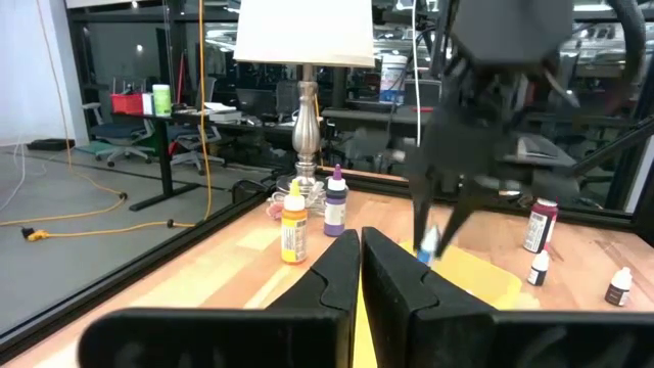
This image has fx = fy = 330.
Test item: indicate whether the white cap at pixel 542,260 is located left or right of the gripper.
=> right
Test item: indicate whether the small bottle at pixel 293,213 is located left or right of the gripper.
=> left
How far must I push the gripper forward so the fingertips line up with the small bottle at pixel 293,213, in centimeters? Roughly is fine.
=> 31
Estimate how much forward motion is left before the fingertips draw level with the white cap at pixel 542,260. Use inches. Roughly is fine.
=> 11
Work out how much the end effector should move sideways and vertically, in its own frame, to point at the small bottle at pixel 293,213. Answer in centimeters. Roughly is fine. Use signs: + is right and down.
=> -6, 13
